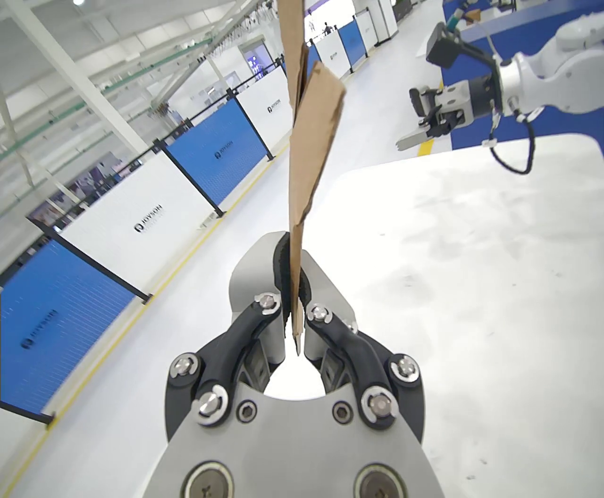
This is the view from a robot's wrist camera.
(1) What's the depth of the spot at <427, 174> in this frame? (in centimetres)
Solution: That's 54.6 centimetres.
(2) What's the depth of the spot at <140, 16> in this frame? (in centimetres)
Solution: That's 400.9 centimetres.
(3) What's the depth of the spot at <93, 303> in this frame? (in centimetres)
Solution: That's 196.1 centimetres.
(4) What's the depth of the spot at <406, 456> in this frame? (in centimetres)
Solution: That's 5.0 centimetres.
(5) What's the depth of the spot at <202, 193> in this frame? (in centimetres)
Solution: That's 276.4 centimetres.
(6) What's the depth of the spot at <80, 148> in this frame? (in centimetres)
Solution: That's 377.9 centimetres.
